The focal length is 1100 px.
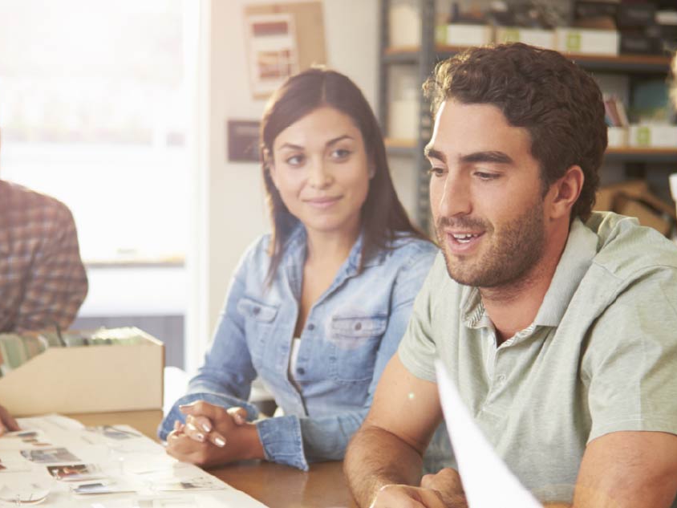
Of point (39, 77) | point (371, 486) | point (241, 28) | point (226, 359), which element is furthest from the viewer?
point (39, 77)

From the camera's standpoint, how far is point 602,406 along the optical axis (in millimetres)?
1248

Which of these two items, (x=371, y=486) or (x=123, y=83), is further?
(x=123, y=83)

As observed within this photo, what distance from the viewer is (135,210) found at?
5.07 meters

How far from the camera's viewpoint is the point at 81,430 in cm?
176

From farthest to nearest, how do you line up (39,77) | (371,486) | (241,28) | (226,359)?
1. (39,77)
2. (241,28)
3. (226,359)
4. (371,486)

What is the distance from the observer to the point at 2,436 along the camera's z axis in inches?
67.7

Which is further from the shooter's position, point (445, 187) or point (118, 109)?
point (118, 109)

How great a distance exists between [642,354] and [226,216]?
9.18 ft

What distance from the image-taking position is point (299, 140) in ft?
6.72

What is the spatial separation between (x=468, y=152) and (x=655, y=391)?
16.4 inches

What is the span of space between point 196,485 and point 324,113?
2.71 feet

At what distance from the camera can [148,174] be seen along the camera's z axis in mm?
5148

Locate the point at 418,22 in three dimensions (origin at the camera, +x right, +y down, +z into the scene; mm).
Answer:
(278, -805, 3810)

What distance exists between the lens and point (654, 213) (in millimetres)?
3960

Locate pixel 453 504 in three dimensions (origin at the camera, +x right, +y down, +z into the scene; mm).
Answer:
(138, 301, 1312)

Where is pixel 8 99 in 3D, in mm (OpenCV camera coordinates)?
(-1484, -698, 5058)

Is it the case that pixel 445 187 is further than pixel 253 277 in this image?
No

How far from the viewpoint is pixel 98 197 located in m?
5.07

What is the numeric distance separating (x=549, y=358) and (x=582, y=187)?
26 centimetres

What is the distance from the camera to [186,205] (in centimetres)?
408

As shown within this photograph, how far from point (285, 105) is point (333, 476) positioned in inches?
30.5

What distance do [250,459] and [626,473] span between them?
617 millimetres
